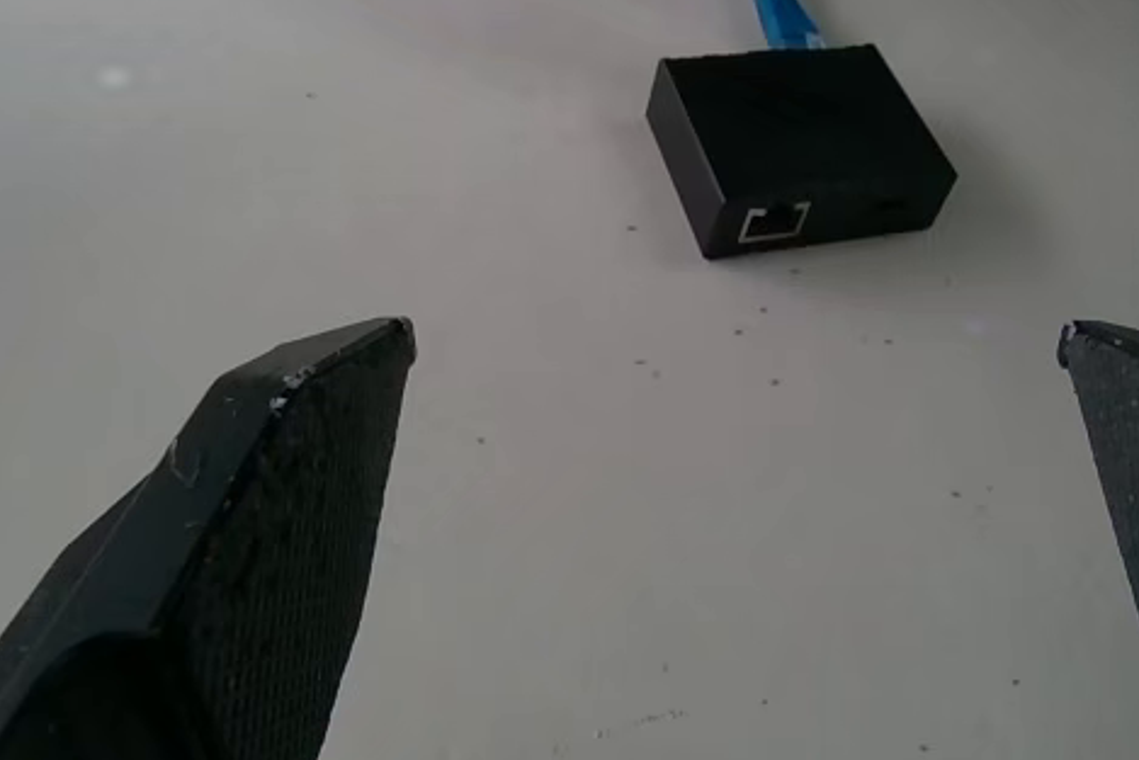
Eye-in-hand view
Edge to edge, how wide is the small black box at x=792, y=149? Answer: 2.3 inches
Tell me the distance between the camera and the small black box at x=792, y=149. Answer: 8.1 inches
